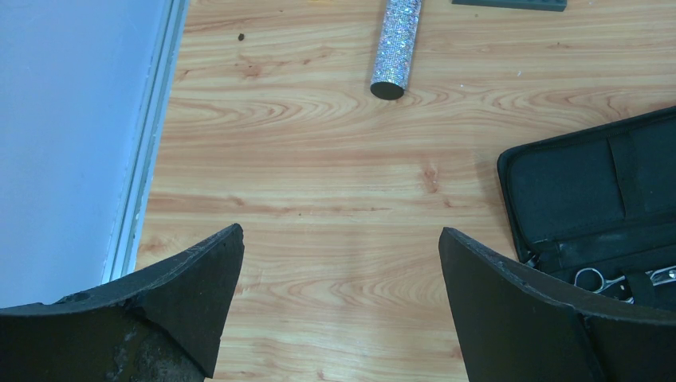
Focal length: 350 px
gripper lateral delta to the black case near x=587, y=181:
Right 0.225 meters
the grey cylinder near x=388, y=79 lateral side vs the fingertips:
Right
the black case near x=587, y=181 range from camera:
0.314 meters
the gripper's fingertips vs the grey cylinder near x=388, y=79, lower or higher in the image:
Lower
